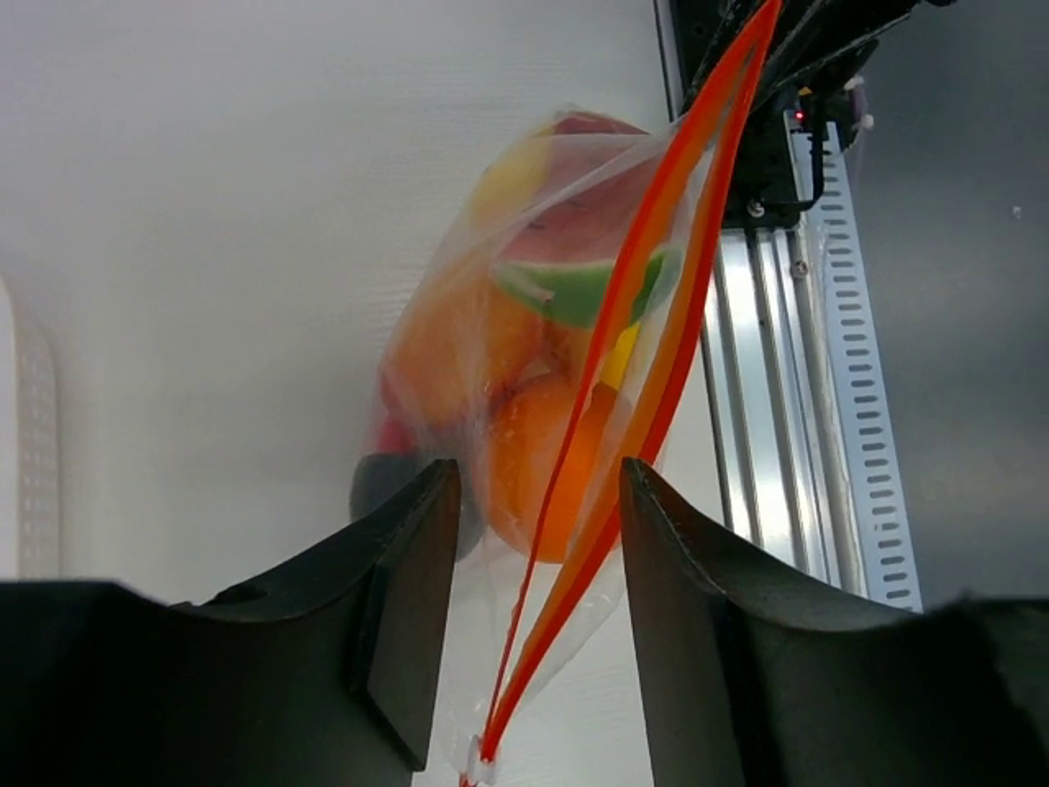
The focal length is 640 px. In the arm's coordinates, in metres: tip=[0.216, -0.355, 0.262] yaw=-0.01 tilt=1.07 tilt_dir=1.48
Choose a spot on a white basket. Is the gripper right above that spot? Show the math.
White basket: pixel (27, 369)
Spot straight below the gripper: (513, 489)
Error right in the picture ~ -0.221 m
Error up in the picture ~ 0.060 m
Picture right, in the arm's axes = (cos(yaw), sin(yaw)) = (cos(-0.01), sin(-0.01)) = (1.000, -0.010)
Picture up, in the arm's axes = (-sin(yaw), cos(yaw)) = (0.010, 1.000)
Move = error right * picture right + error up * picture up = -0.221 * (1.000, -0.010) + 0.060 * (0.010, 1.000) = (-0.220, 0.062) m
Target = tip + move = (0.216, -0.355) + (-0.220, 0.062) = (-0.004, -0.293) m
Length of the move = sqrt((-0.220)**2 + 0.062**2) = 0.229 m
Lined up (within 0.02 m)? 0.229 >= 0.02, so no
